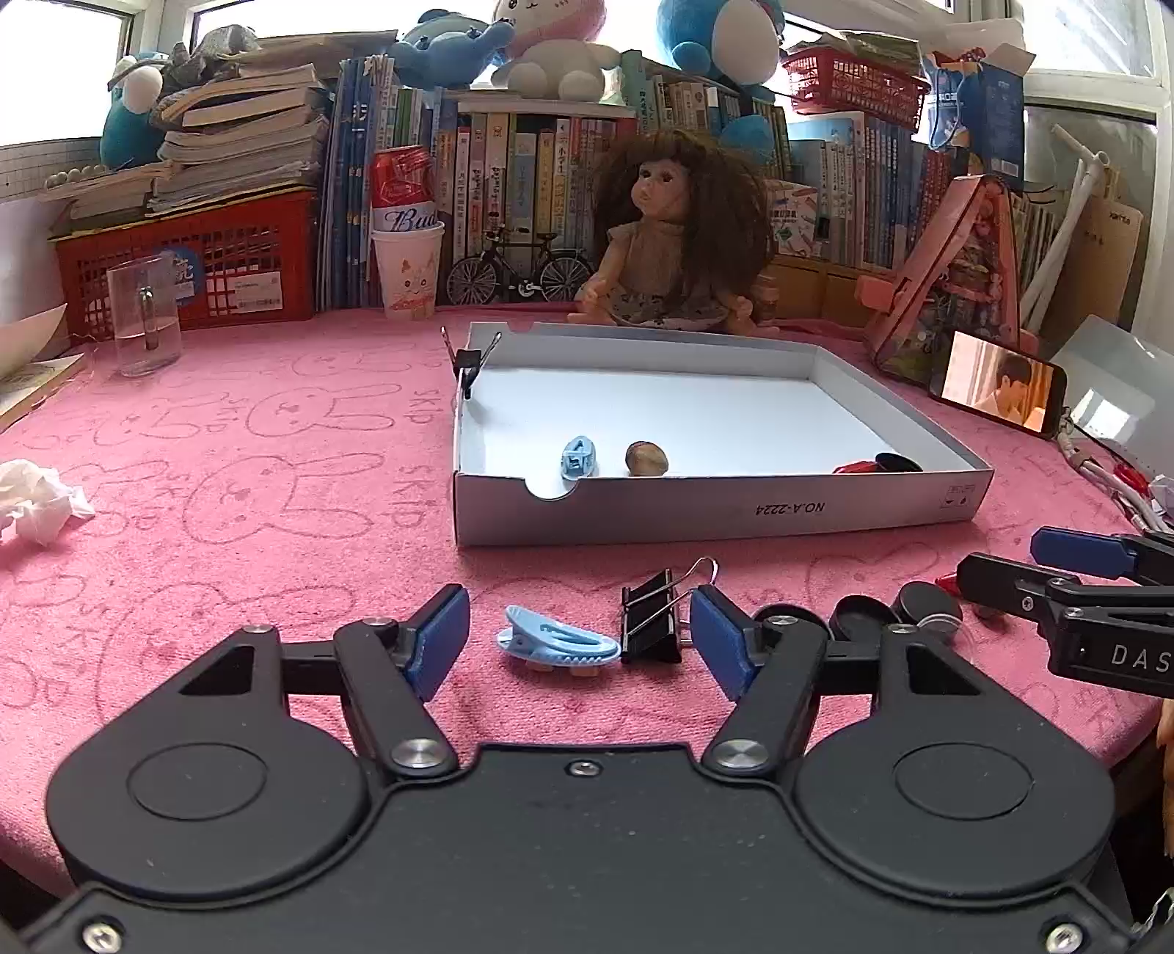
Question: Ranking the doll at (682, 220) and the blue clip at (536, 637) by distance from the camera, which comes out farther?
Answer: doll

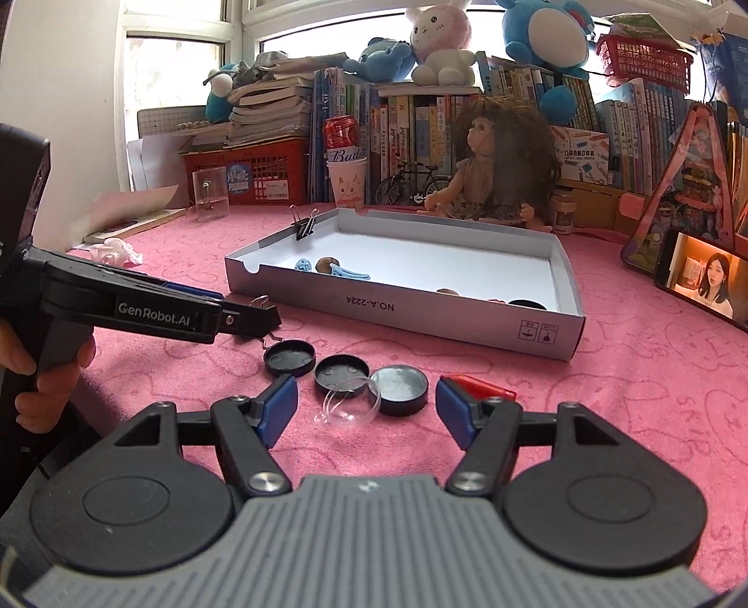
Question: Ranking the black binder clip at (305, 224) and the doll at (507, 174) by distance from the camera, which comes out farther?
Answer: doll

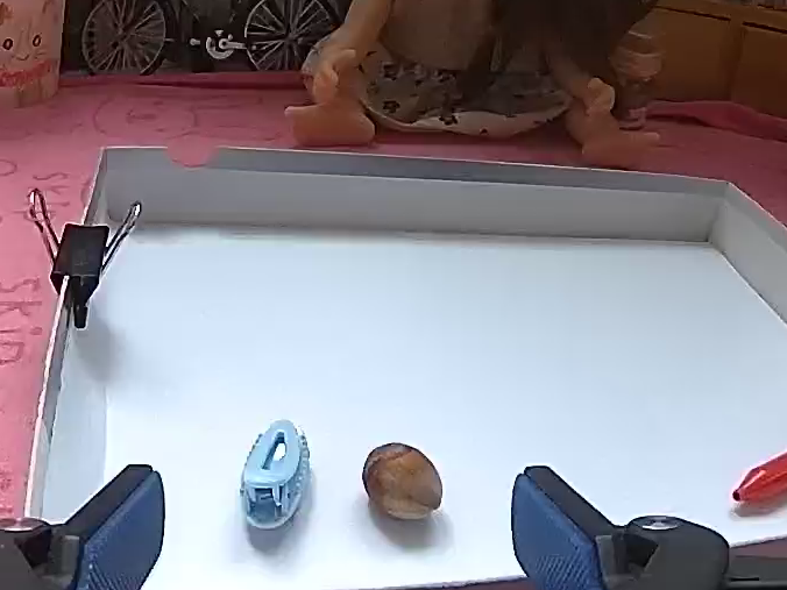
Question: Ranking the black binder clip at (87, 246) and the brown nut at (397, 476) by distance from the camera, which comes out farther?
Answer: black binder clip

